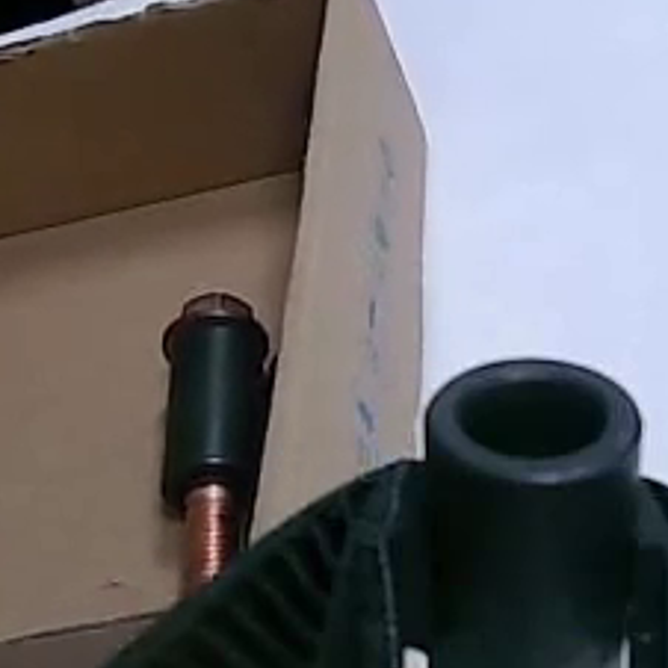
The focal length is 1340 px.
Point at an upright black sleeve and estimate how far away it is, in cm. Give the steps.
Location: (536, 583)
Opposite edges: (419, 556), (638, 587)
Apparent span = sqrt((638 - 419)^2 + (587 - 556)^2) = 221 px
Physical span: about 2.1 cm
Distance from the camera = focal length * physical span / apparent span = 1340 * 2.1 / 221 = 12.7 cm
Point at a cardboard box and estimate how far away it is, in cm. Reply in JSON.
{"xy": [353, 226], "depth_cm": 23.1}
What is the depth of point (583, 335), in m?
0.25
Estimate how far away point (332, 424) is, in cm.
20.1
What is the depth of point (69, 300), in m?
0.29
